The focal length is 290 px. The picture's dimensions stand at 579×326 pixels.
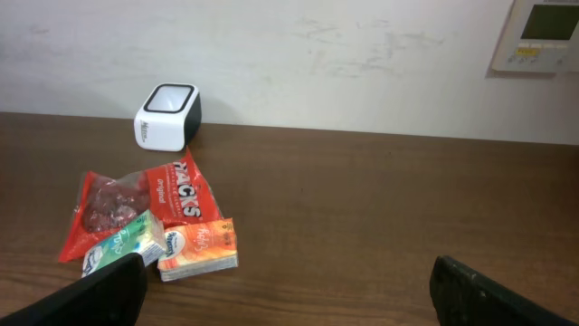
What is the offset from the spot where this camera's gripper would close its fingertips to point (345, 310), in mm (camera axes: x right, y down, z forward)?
(54, 102, 175)

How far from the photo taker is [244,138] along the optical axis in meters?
0.58

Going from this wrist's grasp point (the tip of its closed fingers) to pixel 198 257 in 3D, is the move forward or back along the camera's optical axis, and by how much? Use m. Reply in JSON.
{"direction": "forward", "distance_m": 0.187}

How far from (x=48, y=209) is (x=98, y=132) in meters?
0.25

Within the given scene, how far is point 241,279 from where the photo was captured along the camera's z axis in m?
0.29

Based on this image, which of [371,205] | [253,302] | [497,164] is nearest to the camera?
[253,302]

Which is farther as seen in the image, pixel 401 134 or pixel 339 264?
pixel 401 134

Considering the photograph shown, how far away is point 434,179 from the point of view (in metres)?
0.47

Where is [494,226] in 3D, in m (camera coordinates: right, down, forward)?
(0.270, 0.085, 0.379)

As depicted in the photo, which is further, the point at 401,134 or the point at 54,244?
the point at 401,134

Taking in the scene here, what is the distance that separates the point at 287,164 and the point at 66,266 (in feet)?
1.05

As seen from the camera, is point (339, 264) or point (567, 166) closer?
point (339, 264)

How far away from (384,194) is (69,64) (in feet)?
2.21

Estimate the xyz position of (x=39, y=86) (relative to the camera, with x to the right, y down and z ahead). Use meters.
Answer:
(-0.541, -0.165, 0.635)

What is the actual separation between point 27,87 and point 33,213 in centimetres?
43.2

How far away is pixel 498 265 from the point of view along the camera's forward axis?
0.32 m

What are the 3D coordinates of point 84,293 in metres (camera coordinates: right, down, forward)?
(-0.047, 0.031, 0.068)

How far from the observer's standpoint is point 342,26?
54.0cm

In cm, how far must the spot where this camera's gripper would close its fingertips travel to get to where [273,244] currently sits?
25.1

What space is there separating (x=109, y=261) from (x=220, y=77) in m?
0.43

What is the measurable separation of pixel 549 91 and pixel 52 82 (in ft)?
3.36

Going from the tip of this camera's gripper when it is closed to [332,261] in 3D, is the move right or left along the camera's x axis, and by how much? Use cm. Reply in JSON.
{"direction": "right", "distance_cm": 5.0}

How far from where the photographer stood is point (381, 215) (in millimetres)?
391

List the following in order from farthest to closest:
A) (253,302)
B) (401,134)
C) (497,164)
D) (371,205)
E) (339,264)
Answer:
(401,134)
(497,164)
(371,205)
(339,264)
(253,302)

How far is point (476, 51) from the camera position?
1.785 feet

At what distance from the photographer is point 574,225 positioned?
38.9 cm

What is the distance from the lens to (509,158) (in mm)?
550
